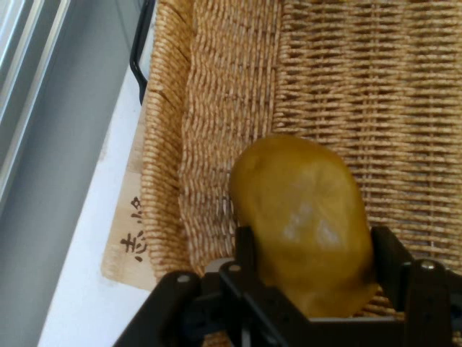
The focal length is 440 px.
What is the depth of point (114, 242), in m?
0.281
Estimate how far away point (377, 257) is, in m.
0.173
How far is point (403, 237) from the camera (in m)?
0.223
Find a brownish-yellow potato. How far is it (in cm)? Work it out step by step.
Location: (294, 189)
Endpoints: (256, 243), (363, 208)
Size in pixels = √((363 − 256)² + (243 − 208)²) = 113 px
True size ≈ 4.6 cm
Depth = focal length × true size / size in pixels = 440 × 4.6 / 113 = 17.9 cm
